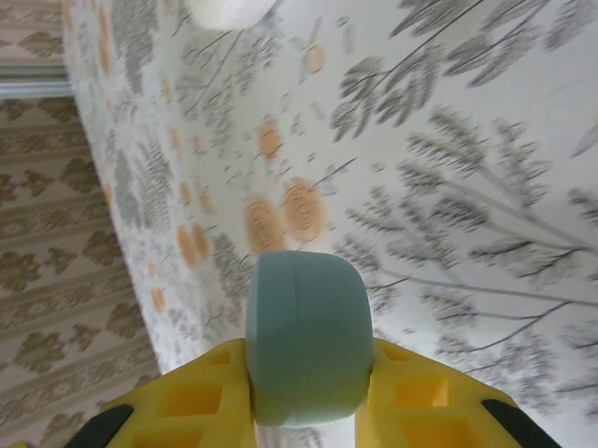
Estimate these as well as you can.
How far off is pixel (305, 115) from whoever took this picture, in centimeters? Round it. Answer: 15 centimeters
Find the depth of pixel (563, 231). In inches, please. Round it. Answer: 3 inches
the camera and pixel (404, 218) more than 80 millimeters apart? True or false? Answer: true
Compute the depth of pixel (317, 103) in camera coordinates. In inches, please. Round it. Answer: 6 inches
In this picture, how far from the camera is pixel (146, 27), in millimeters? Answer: 268 millimeters
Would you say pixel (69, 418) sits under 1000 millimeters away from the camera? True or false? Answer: true
